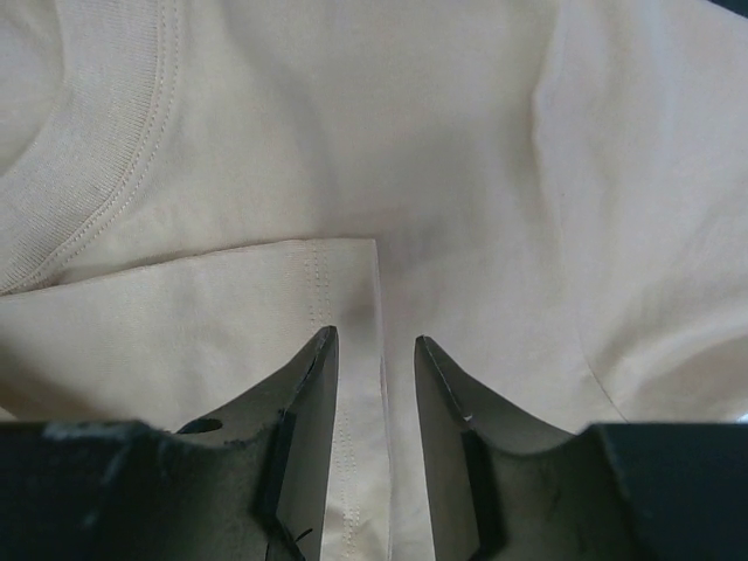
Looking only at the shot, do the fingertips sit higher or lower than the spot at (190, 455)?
higher
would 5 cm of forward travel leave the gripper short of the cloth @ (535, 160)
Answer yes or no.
yes
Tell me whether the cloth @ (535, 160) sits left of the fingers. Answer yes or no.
no
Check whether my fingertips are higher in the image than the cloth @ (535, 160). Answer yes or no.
no
